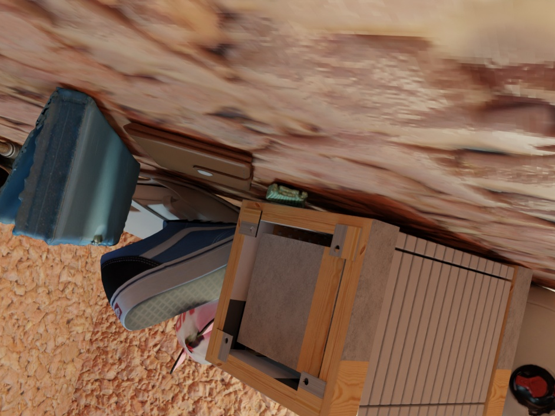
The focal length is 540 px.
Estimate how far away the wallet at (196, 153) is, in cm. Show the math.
Endpoints: (124, 130), (253, 167)
Actual size ≈ 10.0 cm
Size in the image = √((253 − 124)² + (167 − 130)²) = 134 px
Depth = focal length × actual size / size in the image = 540 × 10.0 / 134 = 40.3 cm
